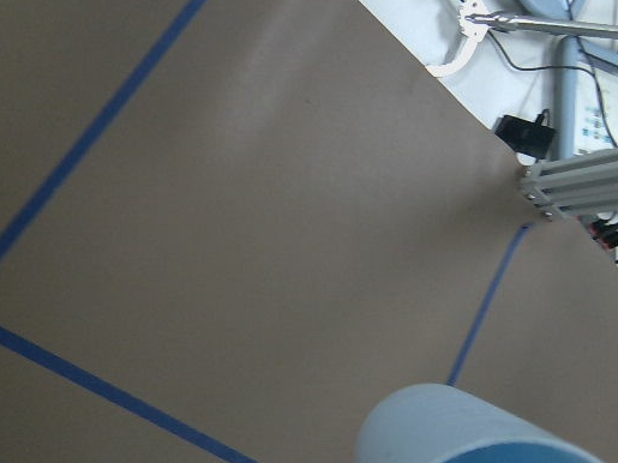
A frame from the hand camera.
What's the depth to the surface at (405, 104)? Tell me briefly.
The surface at (405, 104) sits about 53.8 cm away.
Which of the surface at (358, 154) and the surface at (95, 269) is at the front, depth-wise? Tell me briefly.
The surface at (95, 269) sits closer.
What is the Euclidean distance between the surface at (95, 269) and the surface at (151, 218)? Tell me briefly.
Looks like 5.4 cm.
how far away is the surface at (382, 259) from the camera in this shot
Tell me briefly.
That's 51.3 cm.
